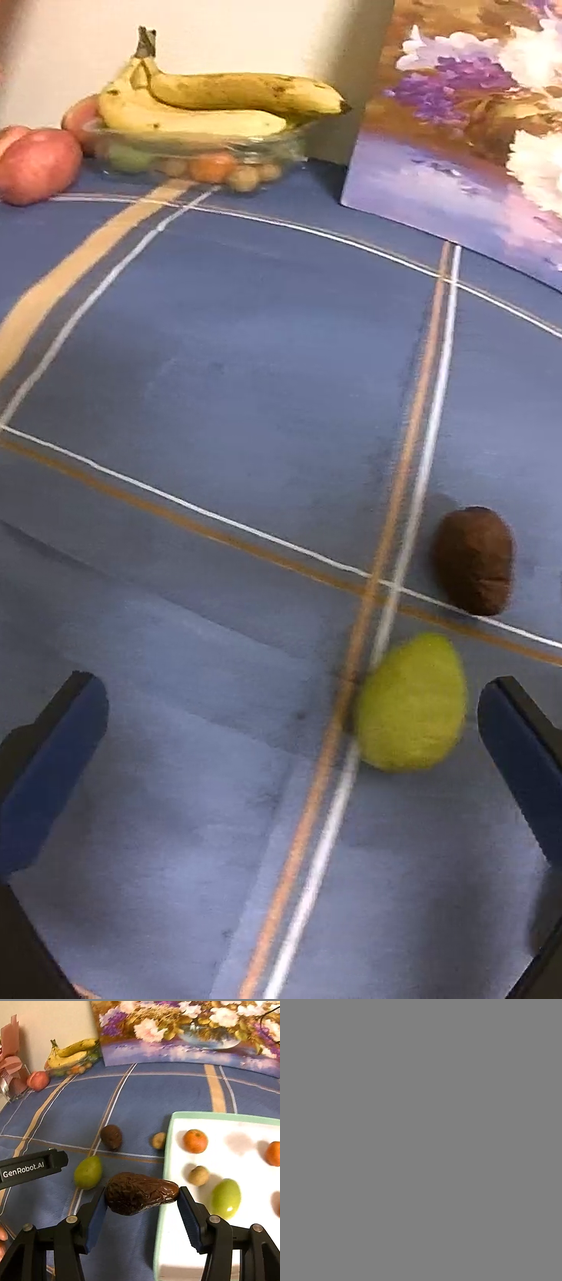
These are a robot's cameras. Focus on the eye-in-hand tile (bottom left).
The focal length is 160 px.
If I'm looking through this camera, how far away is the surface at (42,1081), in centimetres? 44.1 cm
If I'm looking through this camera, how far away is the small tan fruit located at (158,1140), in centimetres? 22.0 cm
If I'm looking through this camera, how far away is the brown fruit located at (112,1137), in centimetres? 23.3 cm
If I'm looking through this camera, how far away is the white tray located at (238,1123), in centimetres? 21.5 cm
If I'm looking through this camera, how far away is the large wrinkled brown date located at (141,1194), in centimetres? 10.3 cm
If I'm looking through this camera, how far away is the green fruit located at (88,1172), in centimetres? 19.7 cm
